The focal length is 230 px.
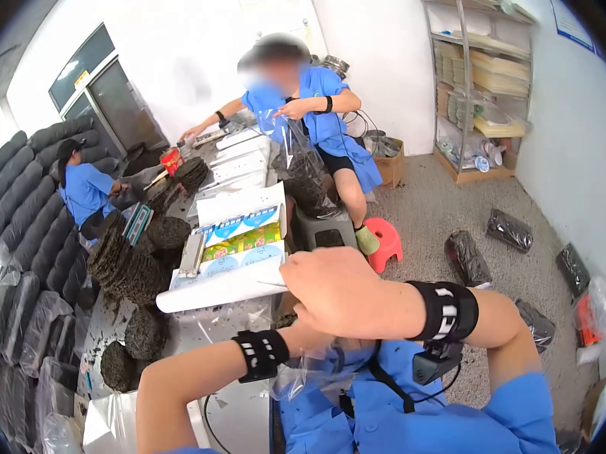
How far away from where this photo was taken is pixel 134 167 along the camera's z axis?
5.169 feet

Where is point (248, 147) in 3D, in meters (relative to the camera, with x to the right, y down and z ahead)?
(-0.334, -0.492, 1.353)

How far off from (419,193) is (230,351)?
1864 millimetres

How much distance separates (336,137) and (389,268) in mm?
858

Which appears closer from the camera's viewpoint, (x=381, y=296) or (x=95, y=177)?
(x=381, y=296)

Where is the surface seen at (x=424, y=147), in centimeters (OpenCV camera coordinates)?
(119.9, -79.6, 197.9)

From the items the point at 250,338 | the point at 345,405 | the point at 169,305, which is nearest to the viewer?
the point at 250,338

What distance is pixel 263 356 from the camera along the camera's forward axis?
28.5cm

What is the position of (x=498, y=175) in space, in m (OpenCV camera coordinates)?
(1.743, -0.487, 1.489)

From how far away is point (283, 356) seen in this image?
0.30 m

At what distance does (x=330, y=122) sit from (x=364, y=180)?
37.5cm

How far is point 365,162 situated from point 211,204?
2.772 ft

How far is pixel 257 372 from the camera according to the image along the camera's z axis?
0.29 metres

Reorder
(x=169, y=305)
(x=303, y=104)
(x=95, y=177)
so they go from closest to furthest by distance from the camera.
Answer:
(x=169, y=305) < (x=303, y=104) < (x=95, y=177)

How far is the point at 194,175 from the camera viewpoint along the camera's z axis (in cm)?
123.7

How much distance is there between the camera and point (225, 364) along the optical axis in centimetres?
26.1

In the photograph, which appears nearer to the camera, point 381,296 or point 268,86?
point 381,296

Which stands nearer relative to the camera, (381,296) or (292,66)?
(381,296)

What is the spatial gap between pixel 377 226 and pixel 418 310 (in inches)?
50.91

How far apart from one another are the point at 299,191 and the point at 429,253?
0.98 metres

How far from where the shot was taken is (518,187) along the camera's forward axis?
52.82 inches

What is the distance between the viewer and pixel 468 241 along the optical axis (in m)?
1.11

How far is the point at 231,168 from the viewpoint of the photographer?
4.135 ft
